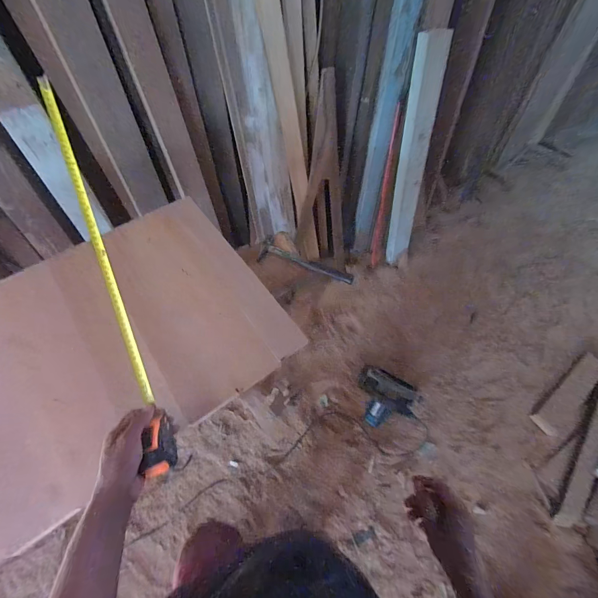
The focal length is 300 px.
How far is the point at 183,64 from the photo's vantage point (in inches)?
36.90

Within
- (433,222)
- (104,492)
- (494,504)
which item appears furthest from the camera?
(433,222)

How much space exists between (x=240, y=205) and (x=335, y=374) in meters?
0.89

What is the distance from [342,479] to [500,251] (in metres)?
1.51

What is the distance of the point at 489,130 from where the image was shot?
1.58 meters

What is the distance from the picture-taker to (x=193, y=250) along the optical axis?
745 mm

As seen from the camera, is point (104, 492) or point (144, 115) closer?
point (104, 492)

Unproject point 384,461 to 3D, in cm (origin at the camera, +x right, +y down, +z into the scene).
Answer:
(35.7, 67.8, 125.5)

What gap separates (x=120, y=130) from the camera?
0.97 m

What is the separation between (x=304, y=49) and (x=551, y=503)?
194.3cm

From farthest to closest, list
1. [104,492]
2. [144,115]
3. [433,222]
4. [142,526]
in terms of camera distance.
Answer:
[433,222] → [142,526] → [144,115] → [104,492]

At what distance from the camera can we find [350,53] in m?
1.07

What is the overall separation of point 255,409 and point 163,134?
3.634 ft

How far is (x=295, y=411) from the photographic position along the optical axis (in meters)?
1.30

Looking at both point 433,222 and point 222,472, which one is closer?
point 222,472

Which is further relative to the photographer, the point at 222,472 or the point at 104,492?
the point at 222,472

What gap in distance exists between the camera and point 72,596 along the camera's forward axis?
33.0 centimetres

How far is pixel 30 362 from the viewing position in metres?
0.61

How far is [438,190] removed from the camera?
5.977 ft

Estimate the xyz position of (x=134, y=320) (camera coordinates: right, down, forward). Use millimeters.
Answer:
(-342, 45, 629)

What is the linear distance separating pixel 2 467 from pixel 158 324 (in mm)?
343

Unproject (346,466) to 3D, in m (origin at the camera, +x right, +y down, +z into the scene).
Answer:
(0.195, 0.687, 1.238)

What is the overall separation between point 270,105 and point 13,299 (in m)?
0.94
